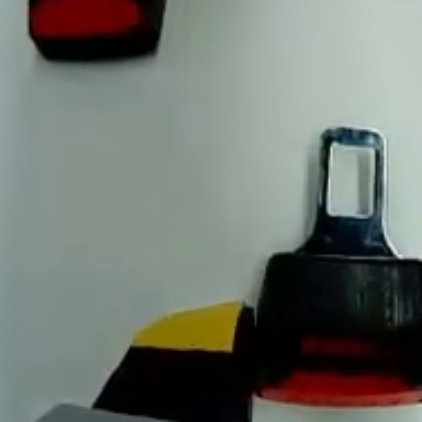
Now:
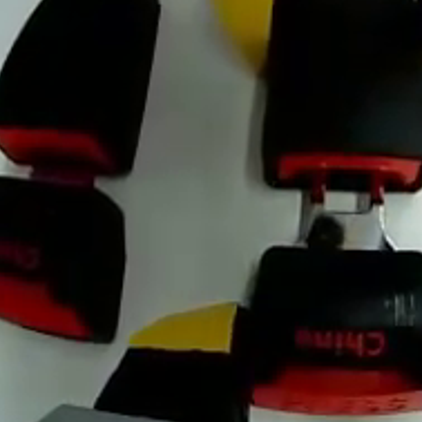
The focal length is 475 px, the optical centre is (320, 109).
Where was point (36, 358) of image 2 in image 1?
[81, 89]
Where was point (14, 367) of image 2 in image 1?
[58, 103]
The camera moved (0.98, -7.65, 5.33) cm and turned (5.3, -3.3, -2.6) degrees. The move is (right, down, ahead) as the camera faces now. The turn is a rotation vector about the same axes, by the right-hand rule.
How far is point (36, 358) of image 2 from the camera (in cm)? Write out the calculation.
Match in image 1: (81, 89)
Lens distortion: too large to triangulate
Depth ≈ 11.8 cm
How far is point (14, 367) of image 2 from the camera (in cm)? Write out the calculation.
Match in image 1: (58, 103)
Lens distortion: too large to triangulate
Depth ≈ 11.5 cm
